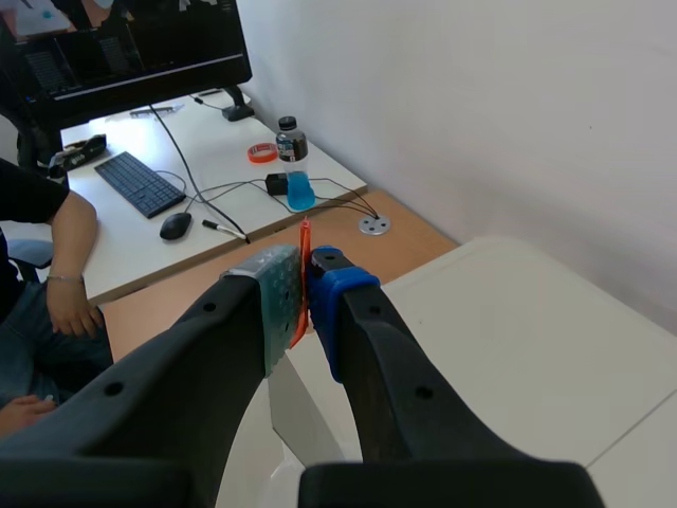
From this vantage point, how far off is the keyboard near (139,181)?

1.181 metres

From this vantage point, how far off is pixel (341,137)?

1.154 metres

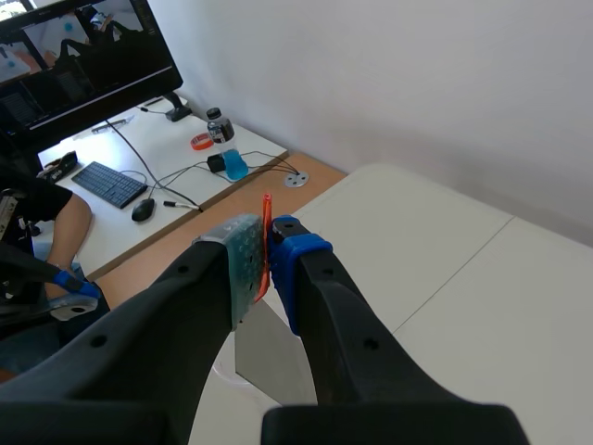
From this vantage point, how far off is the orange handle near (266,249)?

0.129 metres

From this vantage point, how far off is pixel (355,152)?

0.974 metres

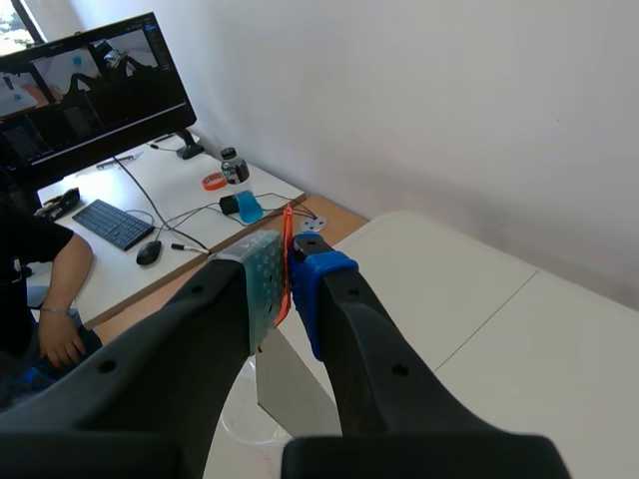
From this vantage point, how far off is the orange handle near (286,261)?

0.129 metres

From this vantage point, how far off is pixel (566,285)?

0.518 metres

